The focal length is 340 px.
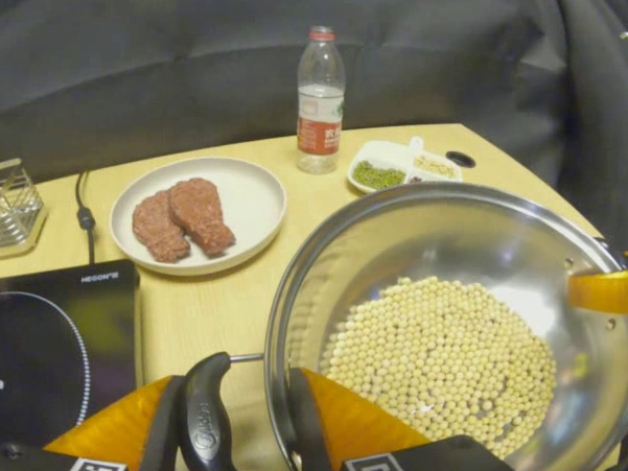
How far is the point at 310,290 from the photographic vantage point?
0.196 metres

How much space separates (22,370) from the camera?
0.152 meters

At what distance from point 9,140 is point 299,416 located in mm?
580

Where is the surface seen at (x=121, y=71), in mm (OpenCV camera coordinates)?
(-261, -275, 368)

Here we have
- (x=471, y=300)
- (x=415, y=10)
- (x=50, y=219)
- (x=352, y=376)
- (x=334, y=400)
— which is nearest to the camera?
(x=334, y=400)

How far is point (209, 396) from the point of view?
0.115 meters

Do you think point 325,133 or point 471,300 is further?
point 325,133

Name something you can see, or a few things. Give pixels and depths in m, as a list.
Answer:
- black handle [205, 424]: 0.101 m
- induction cooktop [10, 362]: 0.152 m

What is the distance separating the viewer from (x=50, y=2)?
23.0cm

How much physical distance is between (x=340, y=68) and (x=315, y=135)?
4.37 inches

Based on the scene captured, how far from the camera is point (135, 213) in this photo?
354 mm

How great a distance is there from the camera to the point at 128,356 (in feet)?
0.616

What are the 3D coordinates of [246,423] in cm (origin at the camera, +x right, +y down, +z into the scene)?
(-4.0, 15.7, 20.5)

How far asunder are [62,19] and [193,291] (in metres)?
0.455

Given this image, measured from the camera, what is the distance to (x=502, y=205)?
0.831ft

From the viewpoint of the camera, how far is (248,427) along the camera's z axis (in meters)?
0.203

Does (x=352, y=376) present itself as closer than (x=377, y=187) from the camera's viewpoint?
Yes

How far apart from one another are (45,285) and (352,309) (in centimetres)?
26.0
